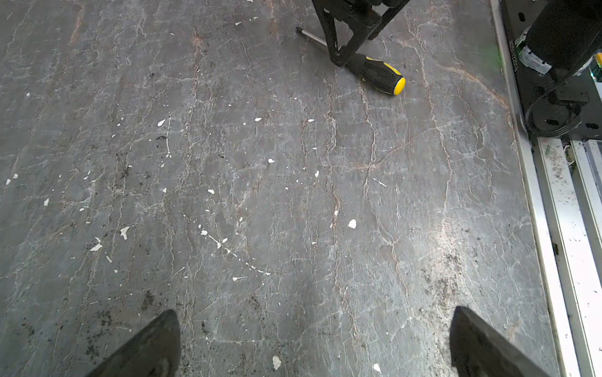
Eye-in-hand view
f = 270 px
lens-to-point at (556, 333) distance (m): 0.20
true distance the point at (228, 18) to the point at (594, 267) (m): 0.46
more distant of the point at (270, 26) / the point at (389, 95): point at (270, 26)
the point at (582, 186) or the point at (228, 18) in front: point at (582, 186)
